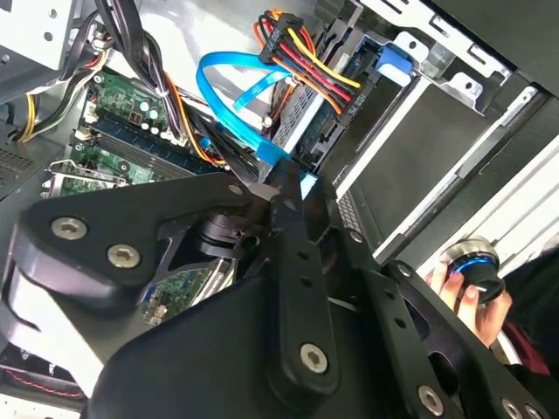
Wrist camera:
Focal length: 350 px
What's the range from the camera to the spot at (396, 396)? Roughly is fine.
7 cm
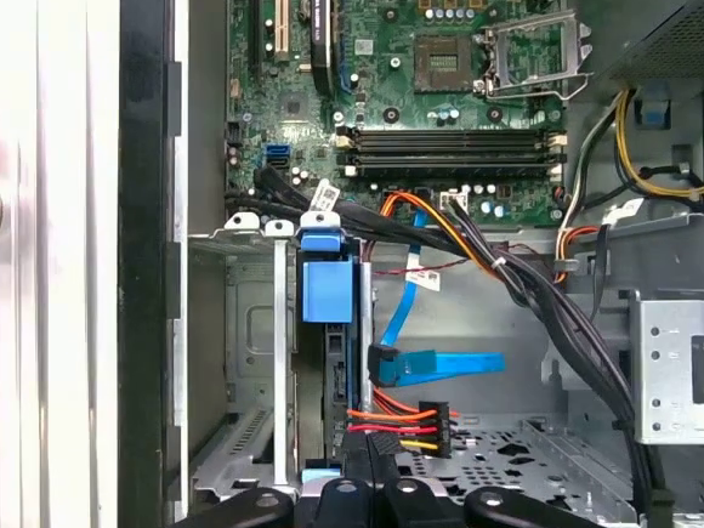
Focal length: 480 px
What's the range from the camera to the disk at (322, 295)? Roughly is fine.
21 cm
